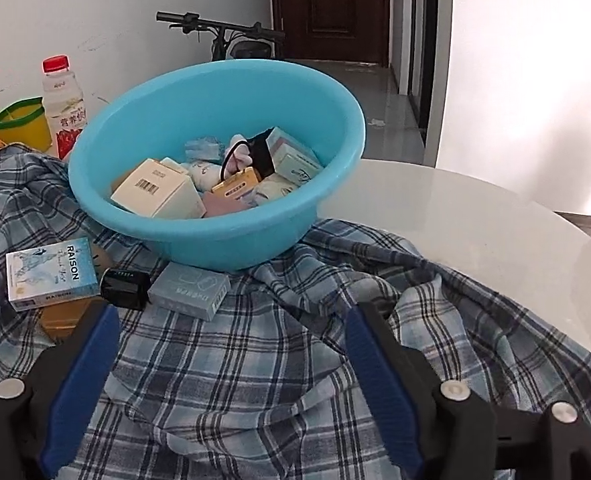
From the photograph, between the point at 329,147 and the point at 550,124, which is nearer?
the point at 329,147

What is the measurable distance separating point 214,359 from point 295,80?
33.1cm

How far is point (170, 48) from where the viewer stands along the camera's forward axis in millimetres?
1779

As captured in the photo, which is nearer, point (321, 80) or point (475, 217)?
point (321, 80)

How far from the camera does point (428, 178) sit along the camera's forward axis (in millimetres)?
588

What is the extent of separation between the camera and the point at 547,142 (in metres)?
1.541

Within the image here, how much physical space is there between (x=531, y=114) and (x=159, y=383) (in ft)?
5.723

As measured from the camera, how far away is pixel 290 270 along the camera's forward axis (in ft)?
1.325

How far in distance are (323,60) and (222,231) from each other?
4230 mm

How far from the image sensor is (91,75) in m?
1.207

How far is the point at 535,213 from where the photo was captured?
0.517 meters

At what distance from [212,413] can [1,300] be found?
0.233m

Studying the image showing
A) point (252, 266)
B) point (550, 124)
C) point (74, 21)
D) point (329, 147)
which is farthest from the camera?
point (550, 124)

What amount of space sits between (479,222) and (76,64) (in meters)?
1.250

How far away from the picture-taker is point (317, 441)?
0.273 metres

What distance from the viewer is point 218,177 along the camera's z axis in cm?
45.1

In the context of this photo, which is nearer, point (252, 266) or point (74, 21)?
point (252, 266)

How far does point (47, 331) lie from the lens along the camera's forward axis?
31.6 centimetres

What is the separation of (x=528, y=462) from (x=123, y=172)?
0.463 meters

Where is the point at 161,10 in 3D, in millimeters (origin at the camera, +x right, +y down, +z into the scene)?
(-592, -1057, 1608)

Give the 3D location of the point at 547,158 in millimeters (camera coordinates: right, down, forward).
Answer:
(1153, -326, 1586)

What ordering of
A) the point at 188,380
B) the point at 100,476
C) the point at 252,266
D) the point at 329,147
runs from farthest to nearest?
the point at 329,147 > the point at 252,266 > the point at 188,380 > the point at 100,476

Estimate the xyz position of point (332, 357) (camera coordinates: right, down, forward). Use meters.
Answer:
(0.030, 0.090, 0.307)
